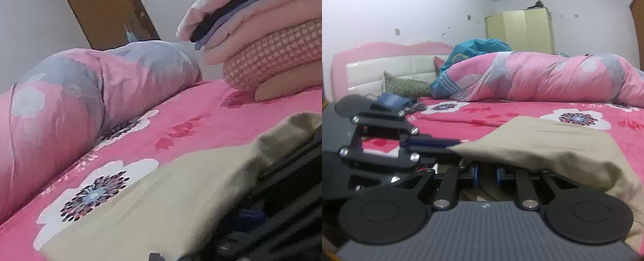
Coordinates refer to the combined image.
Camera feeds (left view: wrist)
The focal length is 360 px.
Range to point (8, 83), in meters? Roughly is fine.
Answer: approximately 2.54 m
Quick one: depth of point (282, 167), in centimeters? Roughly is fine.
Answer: approximately 19 cm
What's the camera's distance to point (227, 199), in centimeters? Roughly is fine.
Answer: approximately 17 cm
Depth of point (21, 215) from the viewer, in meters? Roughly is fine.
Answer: approximately 0.65 m
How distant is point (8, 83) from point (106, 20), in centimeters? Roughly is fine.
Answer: approximately 87 cm
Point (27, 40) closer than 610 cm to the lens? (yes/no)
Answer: yes
